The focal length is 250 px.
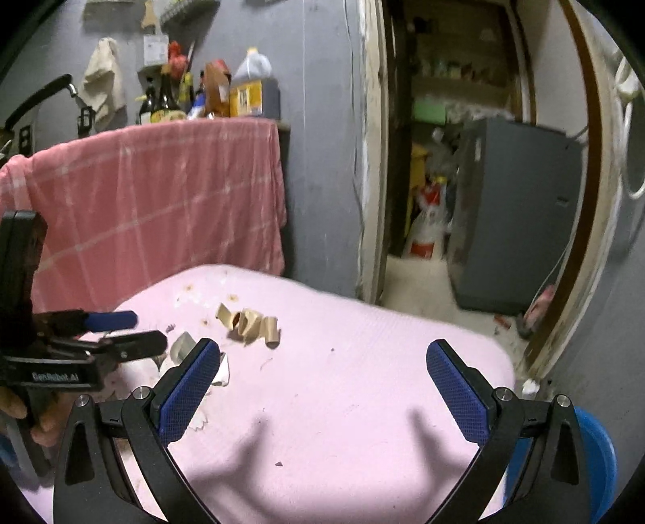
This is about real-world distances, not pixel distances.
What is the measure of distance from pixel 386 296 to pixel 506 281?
1.918 ft

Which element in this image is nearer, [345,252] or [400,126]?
[345,252]

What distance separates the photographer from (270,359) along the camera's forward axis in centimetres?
21.2

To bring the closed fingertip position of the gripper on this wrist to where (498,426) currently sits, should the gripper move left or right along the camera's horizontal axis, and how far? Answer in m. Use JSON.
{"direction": "right", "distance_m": 0.051}

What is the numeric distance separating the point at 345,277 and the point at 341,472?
64.1 cm

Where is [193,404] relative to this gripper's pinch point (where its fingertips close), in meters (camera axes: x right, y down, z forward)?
(-0.049, 0.015, -0.054)

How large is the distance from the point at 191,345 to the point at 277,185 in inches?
19.15

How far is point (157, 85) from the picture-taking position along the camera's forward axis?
0.50 m

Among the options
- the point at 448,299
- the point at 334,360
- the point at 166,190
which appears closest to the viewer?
the point at 334,360

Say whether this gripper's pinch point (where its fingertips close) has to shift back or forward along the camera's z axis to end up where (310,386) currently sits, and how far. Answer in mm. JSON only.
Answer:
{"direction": "forward", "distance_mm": 53}

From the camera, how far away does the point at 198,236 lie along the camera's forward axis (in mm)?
417

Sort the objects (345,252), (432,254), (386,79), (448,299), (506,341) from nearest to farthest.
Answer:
(386,79) < (345,252) < (506,341) < (448,299) < (432,254)

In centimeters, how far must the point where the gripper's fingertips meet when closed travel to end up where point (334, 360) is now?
9.2

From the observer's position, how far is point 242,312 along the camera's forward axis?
0.748 feet

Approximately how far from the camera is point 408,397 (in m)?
0.16

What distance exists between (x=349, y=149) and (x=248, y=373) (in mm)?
559

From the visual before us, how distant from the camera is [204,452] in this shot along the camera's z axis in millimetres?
118

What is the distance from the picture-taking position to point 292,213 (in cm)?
71.4

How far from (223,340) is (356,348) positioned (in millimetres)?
131

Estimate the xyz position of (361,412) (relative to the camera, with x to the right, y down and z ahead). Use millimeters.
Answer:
(31, 104, 157)

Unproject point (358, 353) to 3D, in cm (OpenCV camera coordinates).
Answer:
(3.5, 7.7, 21.4)

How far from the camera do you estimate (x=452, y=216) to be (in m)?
1.36

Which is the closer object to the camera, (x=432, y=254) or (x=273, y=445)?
(x=273, y=445)

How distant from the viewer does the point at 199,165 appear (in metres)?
0.37

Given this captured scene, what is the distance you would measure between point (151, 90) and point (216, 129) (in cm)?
49.6

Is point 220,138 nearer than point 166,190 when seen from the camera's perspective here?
No

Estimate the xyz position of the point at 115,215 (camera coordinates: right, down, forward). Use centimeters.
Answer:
(-28.7, -7.4, 25.4)
